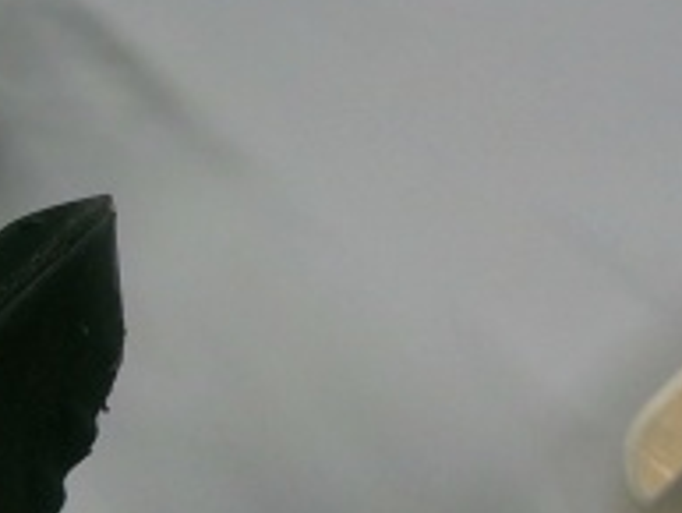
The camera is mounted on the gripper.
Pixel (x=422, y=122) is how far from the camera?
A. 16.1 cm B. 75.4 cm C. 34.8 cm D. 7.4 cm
C

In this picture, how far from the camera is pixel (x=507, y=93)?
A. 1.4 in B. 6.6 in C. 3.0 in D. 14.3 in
D

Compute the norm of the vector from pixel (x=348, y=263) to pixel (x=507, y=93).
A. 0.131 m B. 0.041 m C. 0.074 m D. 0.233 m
A

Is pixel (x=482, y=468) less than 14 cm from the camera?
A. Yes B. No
B

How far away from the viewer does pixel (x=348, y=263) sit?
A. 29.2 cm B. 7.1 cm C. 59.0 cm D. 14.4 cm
A

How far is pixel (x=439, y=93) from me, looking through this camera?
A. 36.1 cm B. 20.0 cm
A

